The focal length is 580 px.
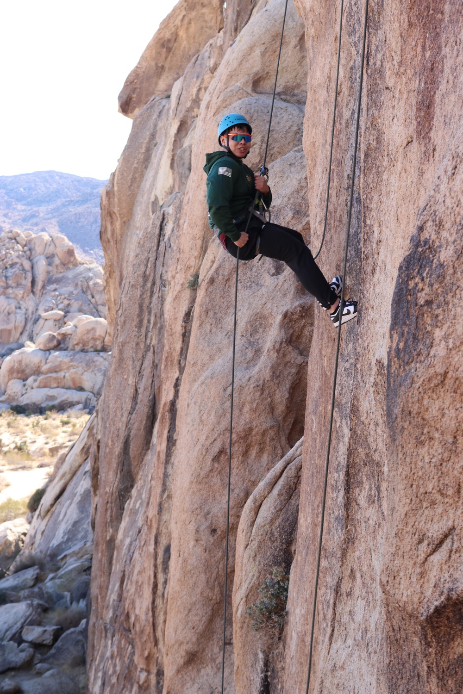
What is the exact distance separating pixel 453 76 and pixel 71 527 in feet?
52.7

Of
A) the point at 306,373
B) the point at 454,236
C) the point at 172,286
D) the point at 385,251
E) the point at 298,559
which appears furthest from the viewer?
the point at 172,286

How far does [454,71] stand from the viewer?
9.88 ft

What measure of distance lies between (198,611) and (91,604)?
6.20m

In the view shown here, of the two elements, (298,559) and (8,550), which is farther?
(8,550)

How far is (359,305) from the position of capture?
4.11m

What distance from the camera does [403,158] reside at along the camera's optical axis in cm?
358

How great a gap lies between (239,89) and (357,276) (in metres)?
6.31

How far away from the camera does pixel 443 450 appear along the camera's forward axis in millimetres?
2855

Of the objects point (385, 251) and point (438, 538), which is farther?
point (385, 251)

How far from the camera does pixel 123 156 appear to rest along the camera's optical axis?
18.0m

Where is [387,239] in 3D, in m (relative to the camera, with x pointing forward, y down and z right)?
(3.72, -0.69, 1.00)

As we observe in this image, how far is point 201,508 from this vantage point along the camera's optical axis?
7.02 meters

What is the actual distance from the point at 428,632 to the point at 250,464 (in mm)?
3911

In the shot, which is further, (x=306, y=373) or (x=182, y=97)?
(x=182, y=97)

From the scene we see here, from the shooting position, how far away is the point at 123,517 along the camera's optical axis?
1051 centimetres

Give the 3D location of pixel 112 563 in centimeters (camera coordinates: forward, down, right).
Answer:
(1045, 391, -214)

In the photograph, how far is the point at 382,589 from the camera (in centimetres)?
321

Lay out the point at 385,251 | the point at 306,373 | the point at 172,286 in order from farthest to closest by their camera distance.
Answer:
1. the point at 172,286
2. the point at 306,373
3. the point at 385,251

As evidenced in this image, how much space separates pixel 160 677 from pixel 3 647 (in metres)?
6.56

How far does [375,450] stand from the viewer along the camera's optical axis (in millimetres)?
3576

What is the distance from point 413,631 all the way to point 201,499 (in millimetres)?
4222

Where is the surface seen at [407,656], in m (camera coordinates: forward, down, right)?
(3.11, 1.66, 0.95)
